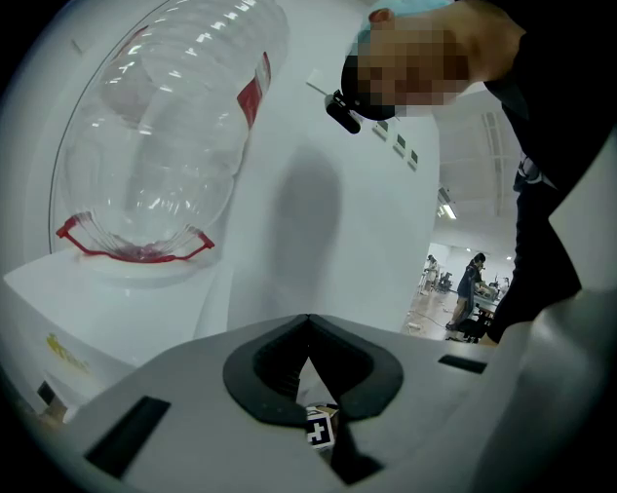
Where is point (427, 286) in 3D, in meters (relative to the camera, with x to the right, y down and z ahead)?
(3.725, 1.275, 3.805)

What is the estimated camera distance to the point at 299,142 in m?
0.337

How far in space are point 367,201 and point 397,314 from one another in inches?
26.20

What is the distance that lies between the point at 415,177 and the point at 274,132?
2.176 feet

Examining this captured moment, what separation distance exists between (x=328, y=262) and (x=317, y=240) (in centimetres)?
8.3

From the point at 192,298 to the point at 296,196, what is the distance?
31.3cm

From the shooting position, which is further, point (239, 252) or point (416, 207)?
point (416, 207)

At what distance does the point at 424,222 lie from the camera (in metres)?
0.679

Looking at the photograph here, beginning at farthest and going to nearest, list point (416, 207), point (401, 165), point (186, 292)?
point (416, 207)
point (401, 165)
point (186, 292)

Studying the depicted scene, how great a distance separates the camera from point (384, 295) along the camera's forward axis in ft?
2.020

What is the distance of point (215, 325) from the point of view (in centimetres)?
11.9

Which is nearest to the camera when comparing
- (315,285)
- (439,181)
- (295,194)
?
(295,194)

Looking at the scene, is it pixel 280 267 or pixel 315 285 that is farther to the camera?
pixel 315 285

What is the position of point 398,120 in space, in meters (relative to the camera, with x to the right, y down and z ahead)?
(0.399, -0.561, 0.471)

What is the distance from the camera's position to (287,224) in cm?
36.8

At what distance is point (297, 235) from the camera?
1.266ft

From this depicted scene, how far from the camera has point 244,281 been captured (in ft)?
1.136

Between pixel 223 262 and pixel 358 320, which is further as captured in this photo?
pixel 358 320

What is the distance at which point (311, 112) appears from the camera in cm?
32.9

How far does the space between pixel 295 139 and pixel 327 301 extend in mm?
493

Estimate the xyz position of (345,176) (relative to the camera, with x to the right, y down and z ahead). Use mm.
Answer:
(113, -212, 414)

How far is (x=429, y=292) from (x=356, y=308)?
486.5cm

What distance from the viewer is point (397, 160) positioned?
1.649ft
